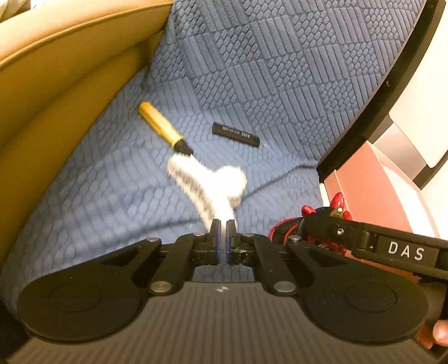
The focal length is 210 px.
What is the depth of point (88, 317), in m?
0.04
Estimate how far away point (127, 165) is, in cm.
24.6
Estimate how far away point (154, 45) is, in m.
0.27
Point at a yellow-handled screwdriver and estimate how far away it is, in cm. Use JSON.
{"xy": [162, 129], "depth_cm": 28.2}
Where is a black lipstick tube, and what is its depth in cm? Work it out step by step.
Position in the image: (235, 134)
Endpoints: (211, 127), (260, 142)
Span in pixels = √((260 − 211)² + (142 − 127)²) = 51 px
Physical span ≈ 8.8 cm
Depth = focal length × physical span ÷ span in pixels = 210 × 8.8 ÷ 51 = 36.2 cm
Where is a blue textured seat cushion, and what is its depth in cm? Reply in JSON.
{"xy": [252, 84], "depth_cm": 31.0}
